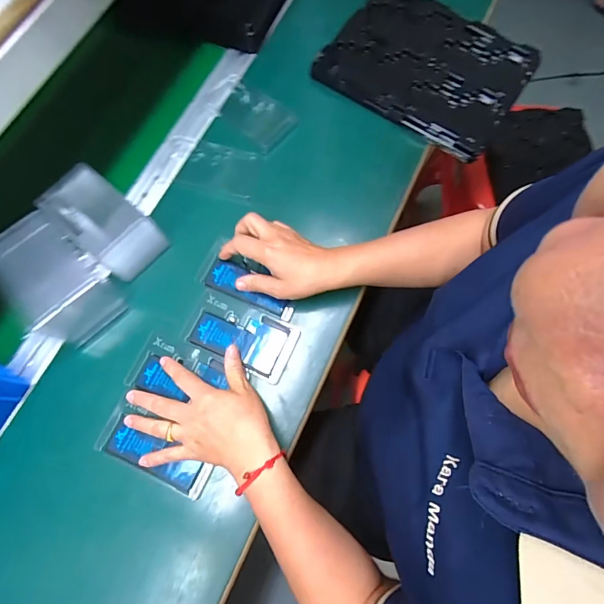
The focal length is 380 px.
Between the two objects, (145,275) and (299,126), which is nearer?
(145,275)

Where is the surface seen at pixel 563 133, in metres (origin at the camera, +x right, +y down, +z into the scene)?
(0.552, -0.355, 0.793)

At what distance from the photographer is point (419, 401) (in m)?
0.305

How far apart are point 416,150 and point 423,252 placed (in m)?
0.194

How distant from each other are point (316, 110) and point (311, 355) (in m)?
0.354

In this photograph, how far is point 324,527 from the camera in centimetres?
36.9

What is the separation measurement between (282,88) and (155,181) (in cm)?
22.9

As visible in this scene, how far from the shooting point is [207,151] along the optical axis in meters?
0.533

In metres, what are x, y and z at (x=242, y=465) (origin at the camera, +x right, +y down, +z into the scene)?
(-0.057, 0.158, 0.367)

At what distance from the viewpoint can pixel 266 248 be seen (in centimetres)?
42.7

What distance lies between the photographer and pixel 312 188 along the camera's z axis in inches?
21.76

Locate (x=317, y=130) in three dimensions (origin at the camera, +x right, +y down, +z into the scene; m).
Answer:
(0.023, -0.244, 0.548)

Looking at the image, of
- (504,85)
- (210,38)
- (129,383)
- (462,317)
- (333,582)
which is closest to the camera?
(462,317)

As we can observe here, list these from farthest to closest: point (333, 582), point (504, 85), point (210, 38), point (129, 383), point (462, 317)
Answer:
point (210, 38)
point (504, 85)
point (129, 383)
point (333, 582)
point (462, 317)

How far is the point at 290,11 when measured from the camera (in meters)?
0.600

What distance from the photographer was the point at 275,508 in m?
0.360

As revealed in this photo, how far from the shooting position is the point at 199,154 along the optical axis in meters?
0.533

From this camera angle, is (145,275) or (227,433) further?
(145,275)

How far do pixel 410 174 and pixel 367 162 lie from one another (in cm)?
6.5

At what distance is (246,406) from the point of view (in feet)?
1.286

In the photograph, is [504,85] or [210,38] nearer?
[504,85]

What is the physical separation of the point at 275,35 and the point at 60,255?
445 mm

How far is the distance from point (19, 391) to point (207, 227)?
0.285 m
